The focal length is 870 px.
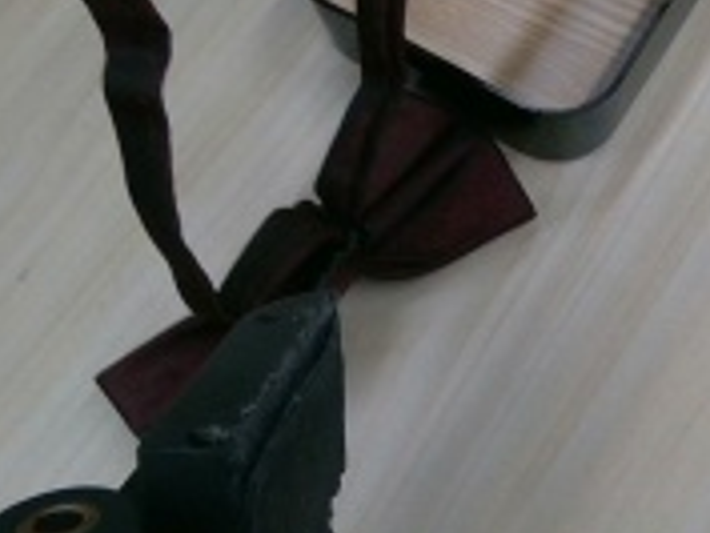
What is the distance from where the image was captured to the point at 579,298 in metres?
0.230

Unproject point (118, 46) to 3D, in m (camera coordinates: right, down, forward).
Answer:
(-0.041, -0.040, 0.168)

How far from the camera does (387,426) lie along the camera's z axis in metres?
0.232

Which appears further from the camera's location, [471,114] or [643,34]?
[471,114]

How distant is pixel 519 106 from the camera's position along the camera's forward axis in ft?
0.729

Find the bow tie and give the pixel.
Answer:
[330, 250]

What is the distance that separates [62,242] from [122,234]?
0.059ft

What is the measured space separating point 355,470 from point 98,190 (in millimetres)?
115

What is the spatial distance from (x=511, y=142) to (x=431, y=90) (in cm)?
2.7

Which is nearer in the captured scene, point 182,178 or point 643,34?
point 643,34

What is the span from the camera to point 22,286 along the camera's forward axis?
0.884ft

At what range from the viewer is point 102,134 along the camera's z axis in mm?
280

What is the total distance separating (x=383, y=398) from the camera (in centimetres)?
23.4

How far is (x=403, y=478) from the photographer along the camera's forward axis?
8.91 inches

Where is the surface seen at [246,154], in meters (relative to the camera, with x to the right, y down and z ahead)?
(-0.030, -0.033, 0.267)

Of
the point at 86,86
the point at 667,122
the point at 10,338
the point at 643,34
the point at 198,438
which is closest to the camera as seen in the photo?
the point at 198,438

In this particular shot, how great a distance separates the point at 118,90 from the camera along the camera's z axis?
171 mm
